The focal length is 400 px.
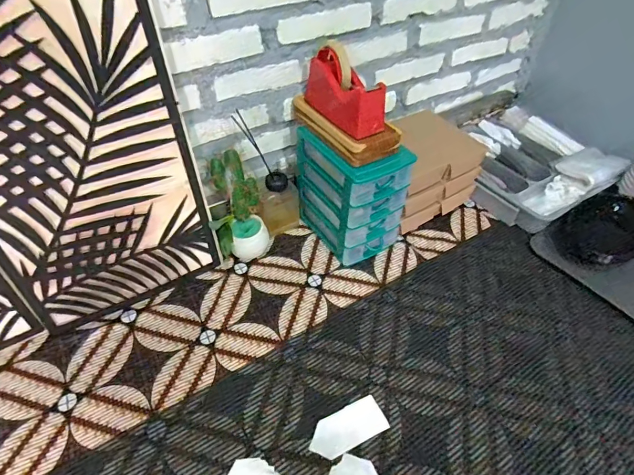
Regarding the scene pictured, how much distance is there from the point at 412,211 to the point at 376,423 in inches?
18.06

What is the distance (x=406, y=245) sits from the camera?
0.806 m

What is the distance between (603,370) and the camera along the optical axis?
61.1 cm

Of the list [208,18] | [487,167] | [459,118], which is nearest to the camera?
[208,18]

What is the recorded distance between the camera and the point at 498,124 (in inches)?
39.83

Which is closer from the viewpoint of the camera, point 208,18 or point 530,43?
point 208,18

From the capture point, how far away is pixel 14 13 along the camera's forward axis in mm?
433

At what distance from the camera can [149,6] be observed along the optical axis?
19.37 inches

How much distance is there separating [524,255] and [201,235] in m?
0.623

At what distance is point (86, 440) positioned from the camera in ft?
1.781

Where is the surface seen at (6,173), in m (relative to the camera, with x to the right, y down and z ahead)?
(-0.400, -0.083, 0.510)

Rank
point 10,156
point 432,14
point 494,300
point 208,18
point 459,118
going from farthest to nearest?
point 459,118 → point 432,14 → point 494,300 → point 208,18 → point 10,156

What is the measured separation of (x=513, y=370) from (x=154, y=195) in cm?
63.2

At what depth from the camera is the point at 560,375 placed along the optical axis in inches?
24.23

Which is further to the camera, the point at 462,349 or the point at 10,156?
the point at 462,349

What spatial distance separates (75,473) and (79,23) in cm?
56.0

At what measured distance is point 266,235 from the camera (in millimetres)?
773

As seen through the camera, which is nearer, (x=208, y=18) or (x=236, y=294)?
(x=208, y=18)

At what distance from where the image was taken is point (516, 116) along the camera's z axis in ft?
3.312

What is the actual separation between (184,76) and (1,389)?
53.8cm

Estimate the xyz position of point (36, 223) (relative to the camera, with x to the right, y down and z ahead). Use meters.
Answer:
(-0.394, -0.019, 0.556)

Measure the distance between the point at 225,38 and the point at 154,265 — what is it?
1.278 ft

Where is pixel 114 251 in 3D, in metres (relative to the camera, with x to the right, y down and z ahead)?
(-0.326, 0.022, 0.638)
